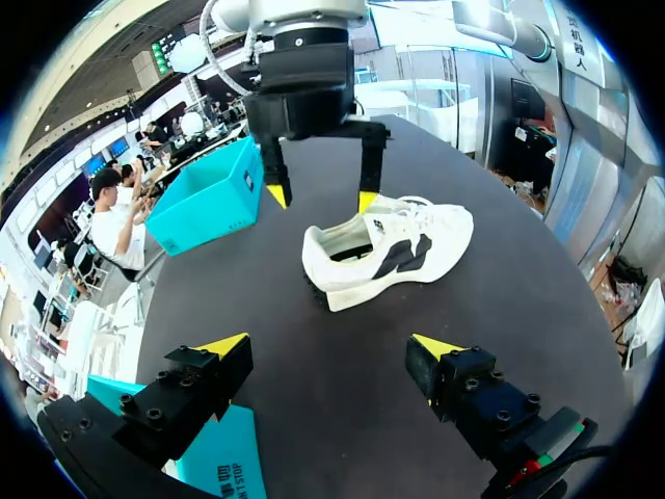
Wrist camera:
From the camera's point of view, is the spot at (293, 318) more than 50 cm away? no
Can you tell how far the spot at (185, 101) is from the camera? 414.0 cm
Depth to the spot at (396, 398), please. 21.8 cm
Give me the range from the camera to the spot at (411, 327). 27.5 cm
